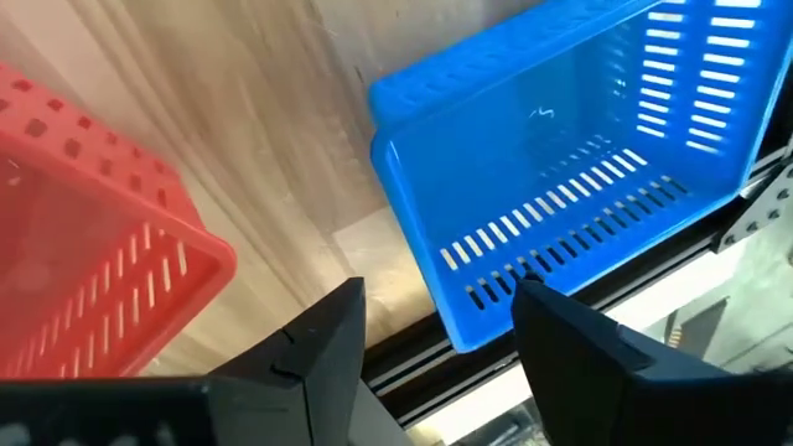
- Because of the red basket @ column 86, row 273, which side of the frame is the risky lane, right or left?
- Left.
- With col = 1 - int(2 * x / width), which index would the red basket @ column 86, row 273 get, column 0 or column 1?
- Column 1.
